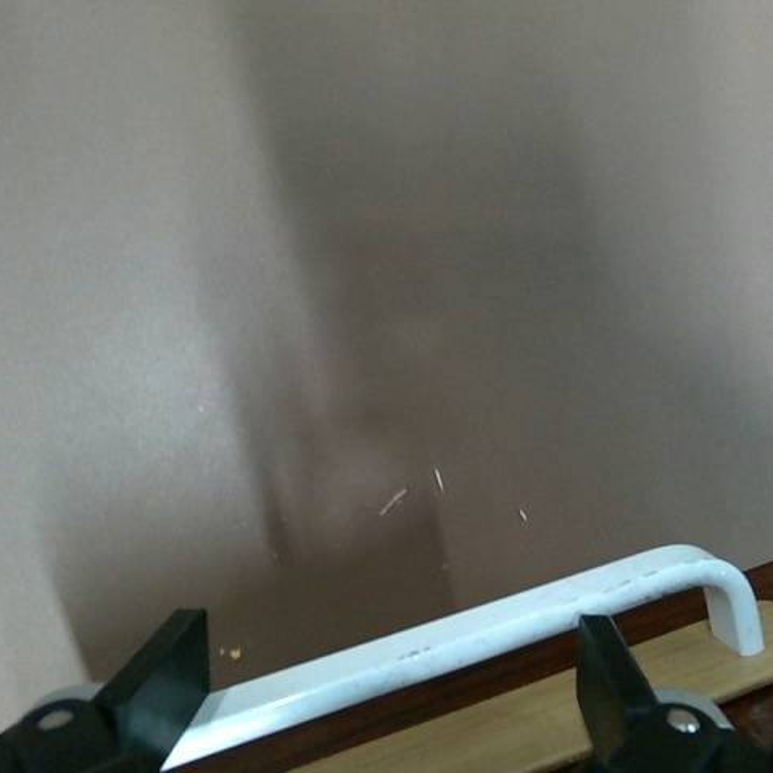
Test item: indicate whether the white handle is located left or right of the gripper. Reply in plain English. Answer: I'm going with left.
i need the depth for the white handle
(in mm) Reply in plain English. Answer: That's 146 millimetres.
In the gripper's own coordinates, how far up or down is the white handle from its approach axis? (in mm) Reply in plain English. Answer: Move 7 millimetres down.
